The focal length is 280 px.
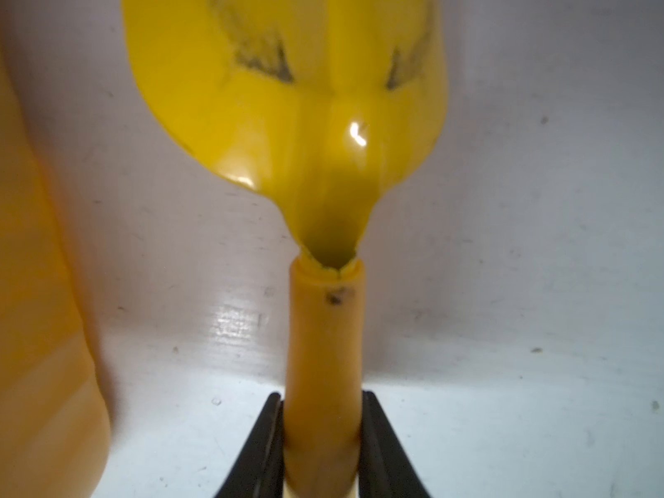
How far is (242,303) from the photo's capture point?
0.094 m

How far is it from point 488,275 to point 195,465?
0.133 metres

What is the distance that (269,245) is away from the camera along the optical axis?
3.47 inches

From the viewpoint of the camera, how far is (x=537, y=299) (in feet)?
0.328

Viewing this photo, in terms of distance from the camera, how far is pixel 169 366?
99 millimetres

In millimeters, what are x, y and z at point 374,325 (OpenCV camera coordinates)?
(15, 25, 100)

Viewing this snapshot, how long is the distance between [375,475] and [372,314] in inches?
1.69

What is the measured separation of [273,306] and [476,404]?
0.087 meters

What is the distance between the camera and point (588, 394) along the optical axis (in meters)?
0.113

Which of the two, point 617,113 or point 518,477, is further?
point 518,477

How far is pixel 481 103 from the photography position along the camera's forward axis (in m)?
0.081

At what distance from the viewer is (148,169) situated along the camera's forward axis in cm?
7.6

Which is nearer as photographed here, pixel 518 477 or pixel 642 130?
pixel 642 130

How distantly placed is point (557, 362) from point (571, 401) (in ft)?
0.063

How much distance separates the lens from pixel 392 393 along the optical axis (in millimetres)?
109

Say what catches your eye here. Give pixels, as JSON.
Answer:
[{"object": "yellow shovel", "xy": [289, 86]}]

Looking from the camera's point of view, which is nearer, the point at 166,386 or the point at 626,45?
the point at 626,45

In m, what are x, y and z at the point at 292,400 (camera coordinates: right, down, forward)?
(-0.010, 0.037, 0.073)
